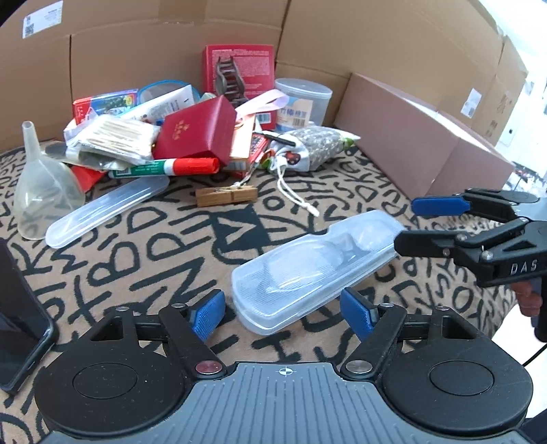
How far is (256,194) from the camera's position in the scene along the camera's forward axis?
0.250 metres

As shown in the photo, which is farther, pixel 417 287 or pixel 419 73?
pixel 419 73

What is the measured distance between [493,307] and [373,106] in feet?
1.126

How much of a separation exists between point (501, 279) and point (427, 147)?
0.767 feet

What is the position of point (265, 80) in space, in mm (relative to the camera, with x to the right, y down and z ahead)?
(-26, -221, 325)

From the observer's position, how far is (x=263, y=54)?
30.4cm

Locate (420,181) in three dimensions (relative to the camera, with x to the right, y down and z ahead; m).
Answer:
(0.183, -0.068, 0.303)

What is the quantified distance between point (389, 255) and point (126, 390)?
182 mm

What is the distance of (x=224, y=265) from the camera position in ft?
0.611

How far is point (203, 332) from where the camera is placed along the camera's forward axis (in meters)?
0.108

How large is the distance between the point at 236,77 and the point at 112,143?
0.601ft

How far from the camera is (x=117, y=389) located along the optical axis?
4.3 centimetres

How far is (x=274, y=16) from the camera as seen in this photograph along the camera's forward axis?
293 mm

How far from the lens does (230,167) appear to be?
25.7cm

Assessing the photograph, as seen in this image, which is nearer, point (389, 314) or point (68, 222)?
point (389, 314)

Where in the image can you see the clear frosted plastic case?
(318,270)

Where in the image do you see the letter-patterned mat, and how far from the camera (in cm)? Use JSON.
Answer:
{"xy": [144, 246], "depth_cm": 18.3}

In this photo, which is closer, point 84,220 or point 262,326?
point 262,326

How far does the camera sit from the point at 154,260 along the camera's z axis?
0.573 feet
